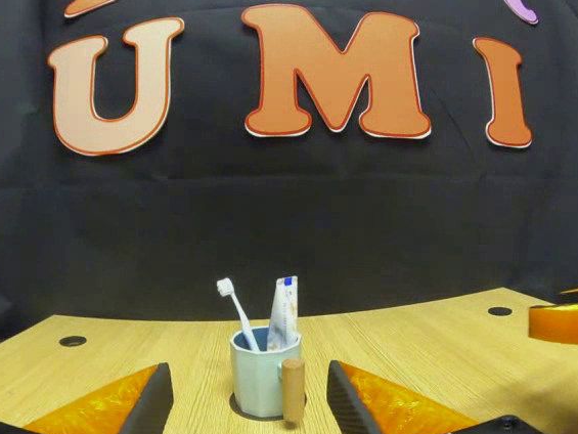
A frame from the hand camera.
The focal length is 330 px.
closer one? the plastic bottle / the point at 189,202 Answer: not in this picture
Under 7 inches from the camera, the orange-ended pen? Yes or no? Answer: not in view
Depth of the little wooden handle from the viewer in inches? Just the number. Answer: 11.3
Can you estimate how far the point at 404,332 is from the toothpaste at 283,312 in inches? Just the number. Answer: 13.2
